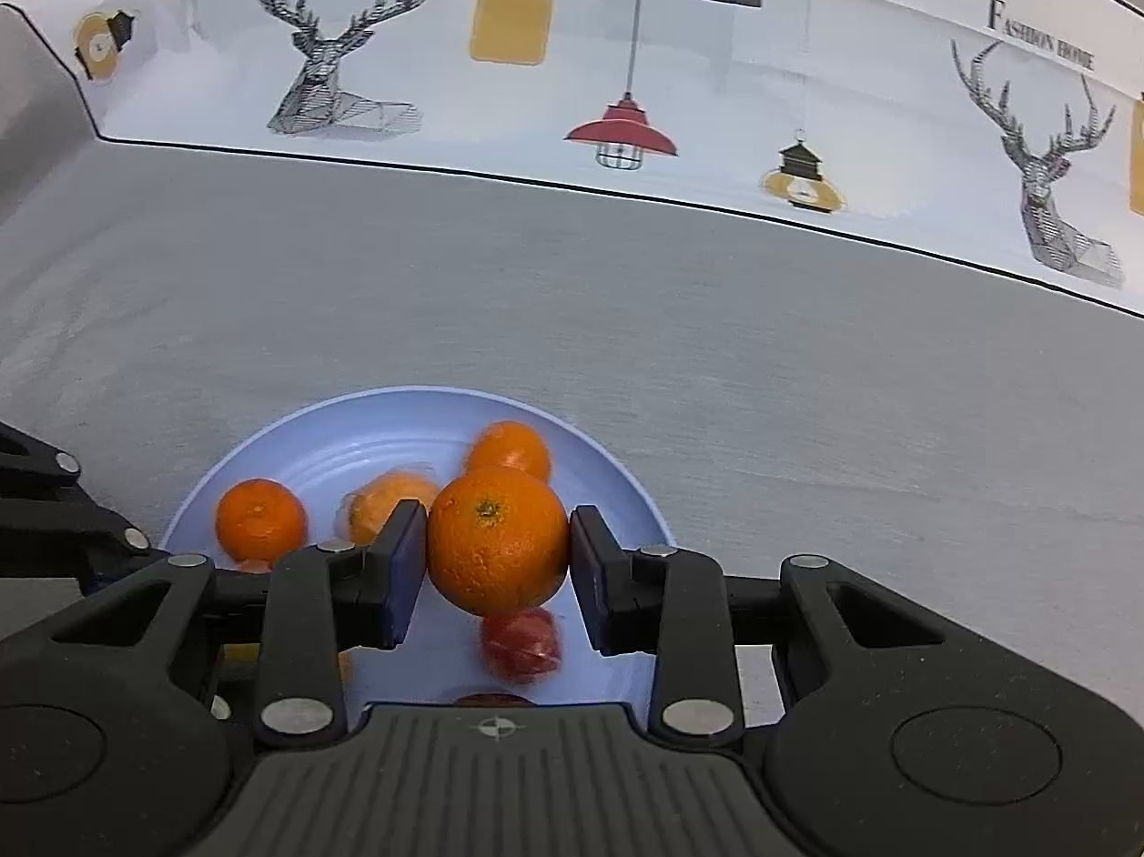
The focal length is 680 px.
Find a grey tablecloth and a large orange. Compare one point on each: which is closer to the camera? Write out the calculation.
Grey tablecloth: pixel (871, 434), depth ~ 30.6 cm
Large orange: pixel (499, 537), depth ~ 13.8 cm
Compare the depths: 13.8 < 30.6
Answer: large orange
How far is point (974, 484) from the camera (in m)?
0.28
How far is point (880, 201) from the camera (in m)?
0.44
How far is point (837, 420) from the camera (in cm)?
31.2
